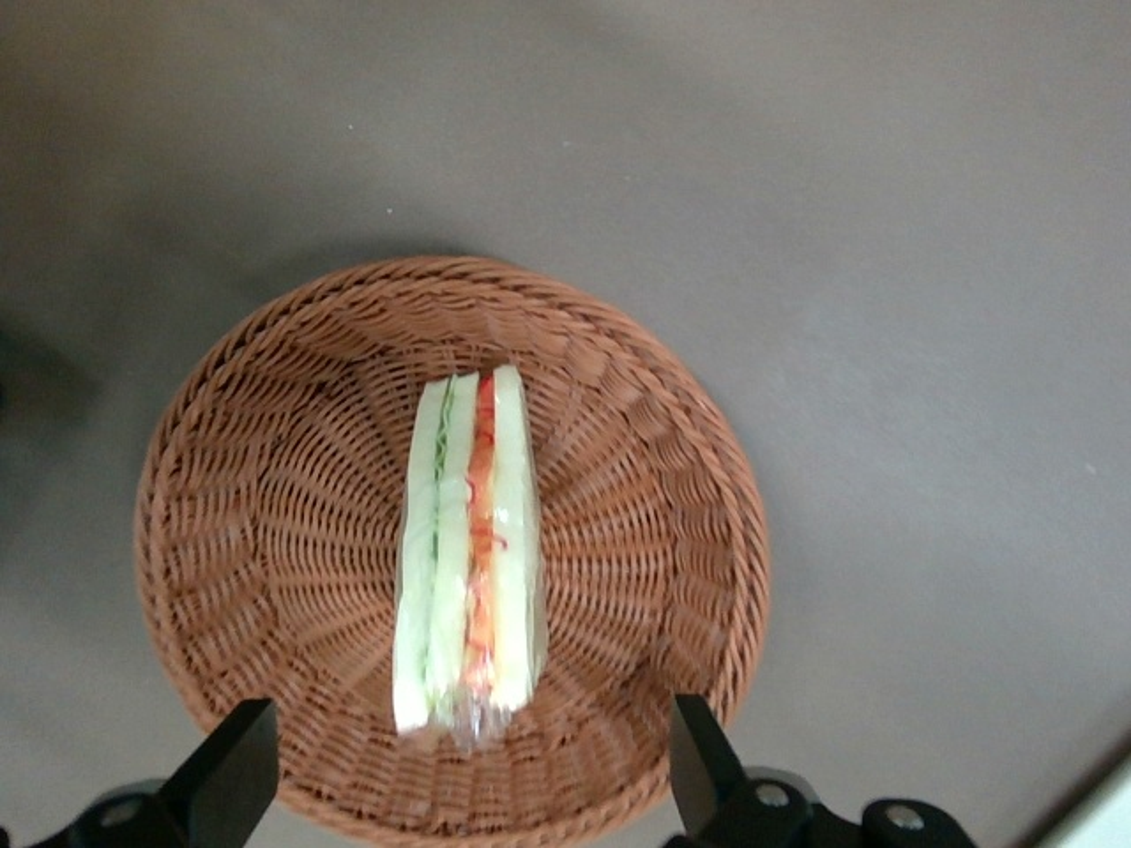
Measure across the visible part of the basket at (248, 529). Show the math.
Actual span ≈ 28.8 cm
Edges: (136, 552), (767, 552)
Span in pixels = 767 - 136 = 631 px
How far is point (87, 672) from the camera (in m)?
0.390
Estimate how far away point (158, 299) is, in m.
0.345
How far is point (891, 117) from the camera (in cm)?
31.2
